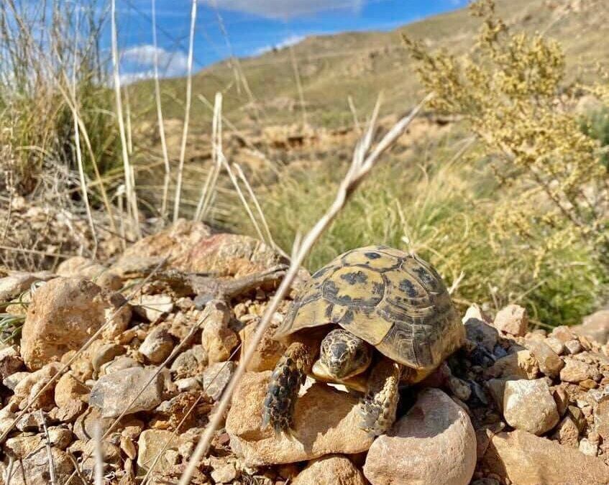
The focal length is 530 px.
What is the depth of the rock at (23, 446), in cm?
34.1
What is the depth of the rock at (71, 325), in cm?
40.9
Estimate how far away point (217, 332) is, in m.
0.400
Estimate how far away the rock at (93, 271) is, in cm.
52.0
